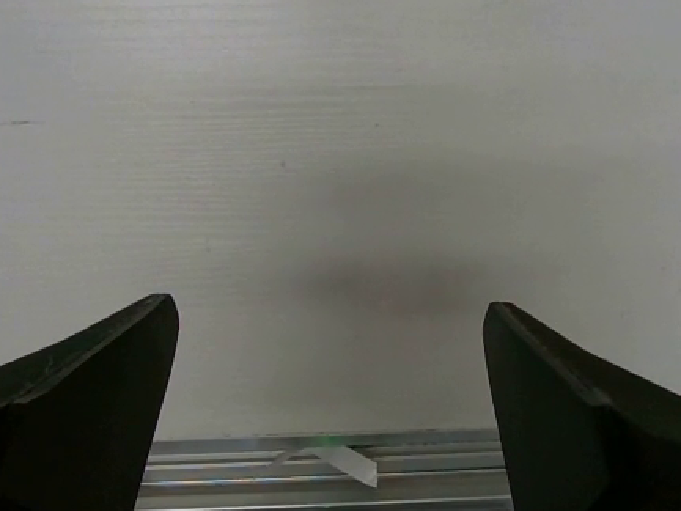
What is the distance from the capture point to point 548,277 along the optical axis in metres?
0.271

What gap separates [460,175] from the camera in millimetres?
253

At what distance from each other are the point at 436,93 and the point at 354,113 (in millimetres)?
33

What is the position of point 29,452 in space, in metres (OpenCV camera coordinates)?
(-0.043, 0.027, 0.085)

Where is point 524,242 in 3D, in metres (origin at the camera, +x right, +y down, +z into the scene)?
(0.080, -0.005, 0.265)

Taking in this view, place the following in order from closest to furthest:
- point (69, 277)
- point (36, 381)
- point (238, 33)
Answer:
point (36, 381)
point (238, 33)
point (69, 277)

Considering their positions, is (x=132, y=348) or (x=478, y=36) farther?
(x=478, y=36)

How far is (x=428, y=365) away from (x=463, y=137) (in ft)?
0.353

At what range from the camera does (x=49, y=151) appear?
247 millimetres

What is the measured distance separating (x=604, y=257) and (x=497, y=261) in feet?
0.156

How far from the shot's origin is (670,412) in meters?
0.081

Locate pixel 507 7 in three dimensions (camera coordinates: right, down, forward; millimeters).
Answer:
(63, -94, 228)

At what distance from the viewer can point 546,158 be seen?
25.0 cm

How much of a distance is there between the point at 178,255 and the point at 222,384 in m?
0.067

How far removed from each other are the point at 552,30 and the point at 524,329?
0.512ft

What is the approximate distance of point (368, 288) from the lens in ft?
0.892

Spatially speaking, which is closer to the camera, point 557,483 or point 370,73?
point 557,483

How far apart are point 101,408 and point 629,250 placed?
0.766 ft

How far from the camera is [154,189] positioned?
0.832 ft

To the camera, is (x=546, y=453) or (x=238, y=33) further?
(x=238, y=33)

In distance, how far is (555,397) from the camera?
9.8 cm

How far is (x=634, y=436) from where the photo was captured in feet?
0.235

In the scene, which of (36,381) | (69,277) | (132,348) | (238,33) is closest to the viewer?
(36,381)
